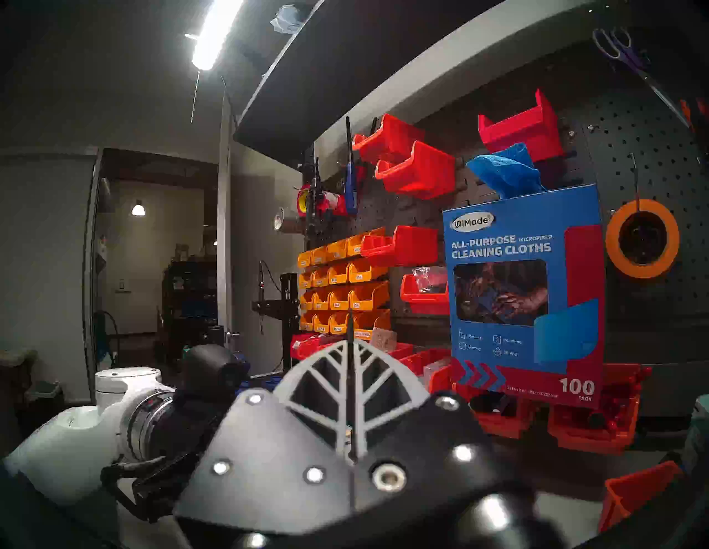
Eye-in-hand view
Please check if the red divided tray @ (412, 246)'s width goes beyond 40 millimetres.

yes

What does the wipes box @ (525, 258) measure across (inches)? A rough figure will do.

~7 inches

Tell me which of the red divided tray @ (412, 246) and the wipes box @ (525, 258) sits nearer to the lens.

the wipes box

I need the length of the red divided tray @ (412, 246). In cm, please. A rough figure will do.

~17 centimetres

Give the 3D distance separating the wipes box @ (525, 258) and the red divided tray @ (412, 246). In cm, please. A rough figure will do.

~28 centimetres

